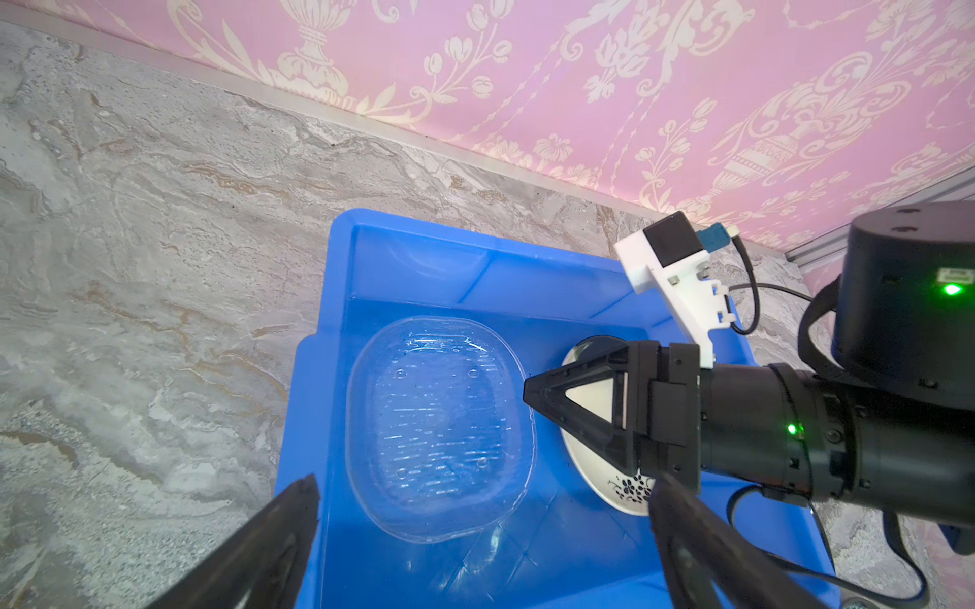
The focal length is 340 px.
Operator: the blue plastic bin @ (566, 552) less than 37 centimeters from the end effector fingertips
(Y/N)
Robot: Y
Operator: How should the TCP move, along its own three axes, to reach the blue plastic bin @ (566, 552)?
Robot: right 6.6 centimeters / down 20.2 centimeters / forward 9.4 centimeters
